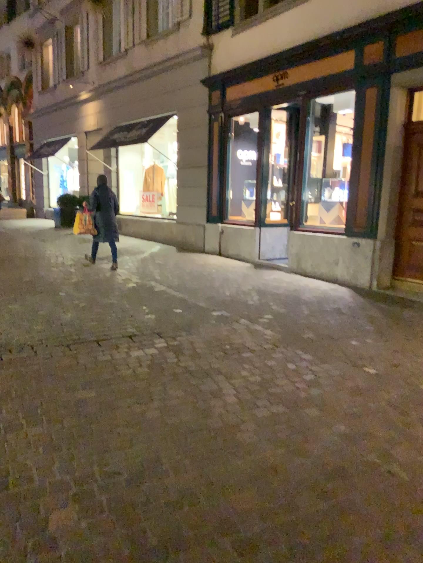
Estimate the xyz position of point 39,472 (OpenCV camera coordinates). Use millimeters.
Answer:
(-776, 898, 2117)

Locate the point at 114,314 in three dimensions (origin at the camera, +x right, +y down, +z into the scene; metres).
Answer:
(-0.97, 0.39, 4.69)

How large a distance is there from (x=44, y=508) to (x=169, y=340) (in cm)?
215

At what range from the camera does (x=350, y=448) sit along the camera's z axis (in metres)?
2.44

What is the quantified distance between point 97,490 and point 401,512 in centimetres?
129

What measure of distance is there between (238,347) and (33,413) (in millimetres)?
1774

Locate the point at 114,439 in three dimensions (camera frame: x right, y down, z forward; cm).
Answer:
(-50, 85, 241)

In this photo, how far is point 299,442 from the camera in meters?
2.47

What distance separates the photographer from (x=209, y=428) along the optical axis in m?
2.56

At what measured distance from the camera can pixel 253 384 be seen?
3186 mm

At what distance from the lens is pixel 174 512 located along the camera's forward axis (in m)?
1.90

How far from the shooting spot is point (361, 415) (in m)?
2.82

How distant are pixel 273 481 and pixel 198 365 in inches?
56.7

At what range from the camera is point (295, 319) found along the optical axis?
4895 mm

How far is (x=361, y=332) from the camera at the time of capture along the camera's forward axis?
178 inches

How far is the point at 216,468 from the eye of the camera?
220 cm

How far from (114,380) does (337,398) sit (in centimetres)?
148

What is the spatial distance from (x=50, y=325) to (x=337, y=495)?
3.09 metres
